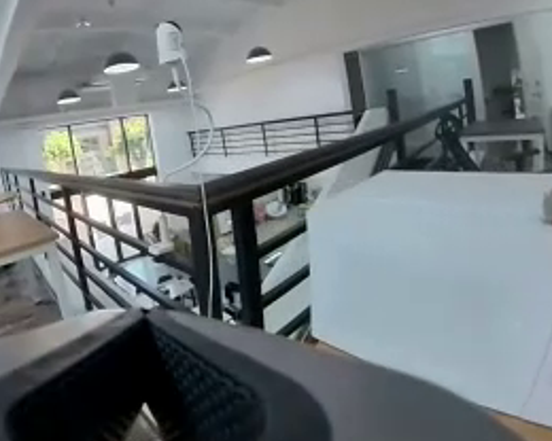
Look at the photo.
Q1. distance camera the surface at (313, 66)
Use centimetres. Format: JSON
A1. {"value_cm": 679}

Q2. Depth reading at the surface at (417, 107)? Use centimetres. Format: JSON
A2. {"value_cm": 698}

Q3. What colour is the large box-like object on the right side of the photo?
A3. White.

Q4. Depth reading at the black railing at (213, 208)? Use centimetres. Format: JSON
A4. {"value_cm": 79}

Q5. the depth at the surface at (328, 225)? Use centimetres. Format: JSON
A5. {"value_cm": 53}

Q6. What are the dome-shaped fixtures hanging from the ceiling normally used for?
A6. They are normally used to light up a room.

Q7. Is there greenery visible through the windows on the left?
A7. Yes, there is.

